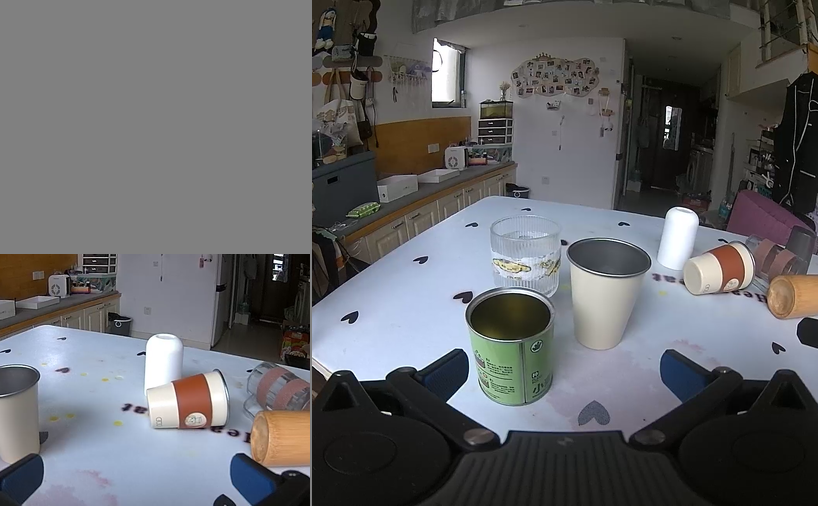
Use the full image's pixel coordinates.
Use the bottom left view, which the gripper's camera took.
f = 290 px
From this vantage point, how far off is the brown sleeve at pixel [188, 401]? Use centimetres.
I'd say 36 centimetres.
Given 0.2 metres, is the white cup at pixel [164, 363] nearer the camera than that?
No
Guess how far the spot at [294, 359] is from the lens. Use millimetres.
2332 millimetres or so.
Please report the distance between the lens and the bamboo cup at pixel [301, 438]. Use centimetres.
Estimated at 29 centimetres.
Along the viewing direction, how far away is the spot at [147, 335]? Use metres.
Close to 3.13 metres.
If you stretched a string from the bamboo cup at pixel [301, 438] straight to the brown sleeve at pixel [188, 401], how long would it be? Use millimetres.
Straight line: 147 millimetres.
